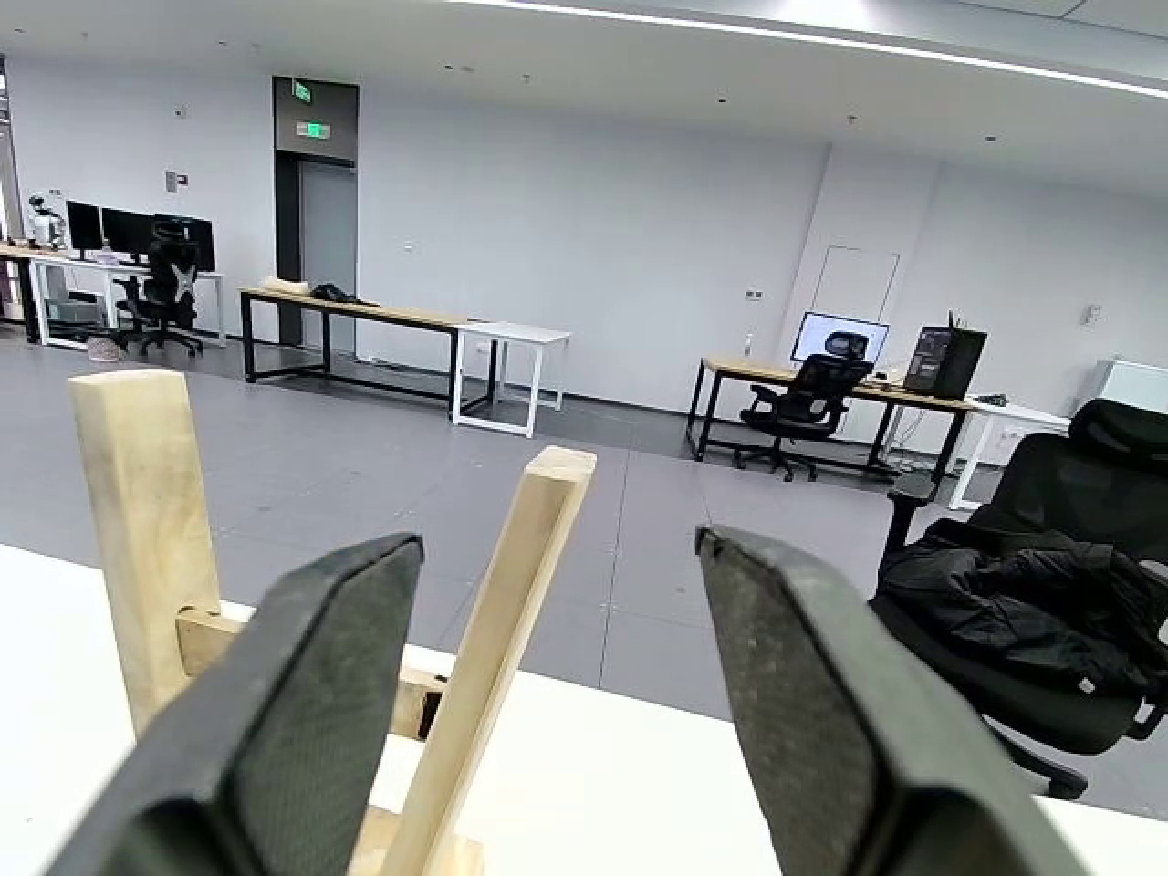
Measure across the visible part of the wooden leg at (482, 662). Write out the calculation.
Real span ≈ 1.7 cm
Edges: (458, 654), (513, 674)
Apparent span = √((513 - 458)² + (674 - 654)²) = 59 px
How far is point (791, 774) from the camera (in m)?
0.070
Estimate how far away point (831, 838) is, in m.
0.063
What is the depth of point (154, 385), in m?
0.178
